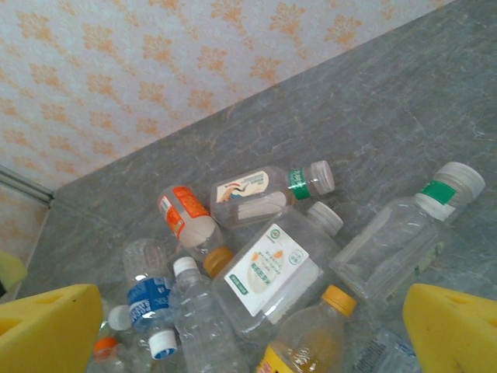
### Which side of the yellow-labelled bottle seen at (307,343) needs a block so the orange-red label seen at (187,198) can't slide sideways into it, left or right, from the camera's view?
left

### If the photo were cut vertically halfway between the orange-red label seen at (187,198) and the yellow-labelled bottle seen at (307,343), would the yellow-labelled bottle seen at (307,343) be on the left or right piece?
right

